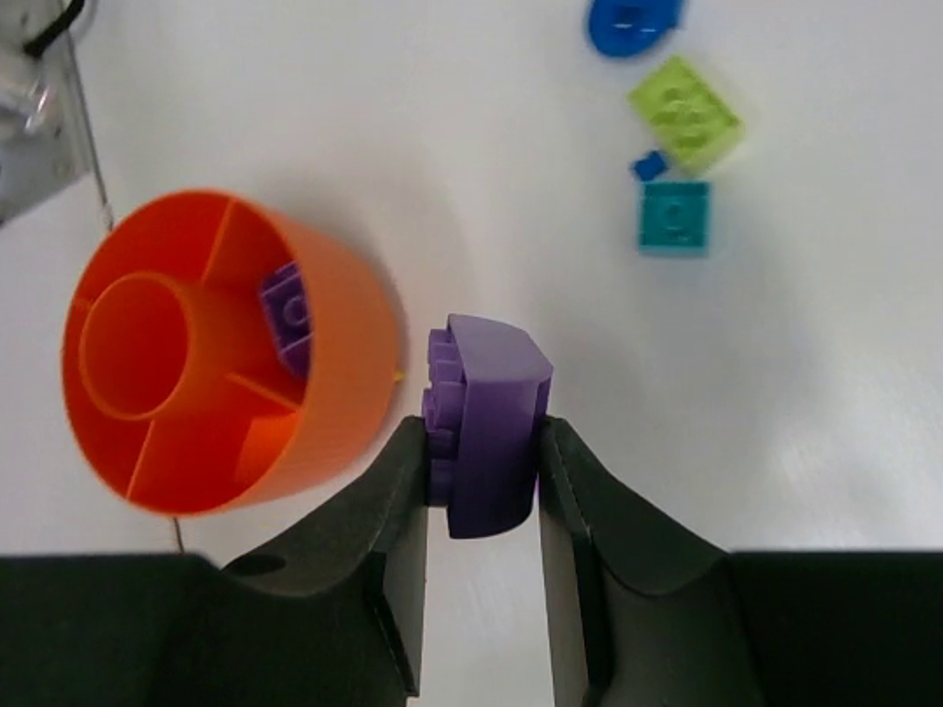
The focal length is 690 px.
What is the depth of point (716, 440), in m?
0.32
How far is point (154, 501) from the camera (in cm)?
31.1
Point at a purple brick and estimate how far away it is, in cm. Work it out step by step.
Location: (488, 408)
Edges: (424, 423), (539, 434)
Size in pixels = √((539 - 424)² + (434 - 423)²) = 116 px
Real size ≈ 2.3 cm
Depth = focal length × real size / size in pixels = 690 × 2.3 / 116 = 13.7 cm
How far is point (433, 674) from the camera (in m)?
0.35
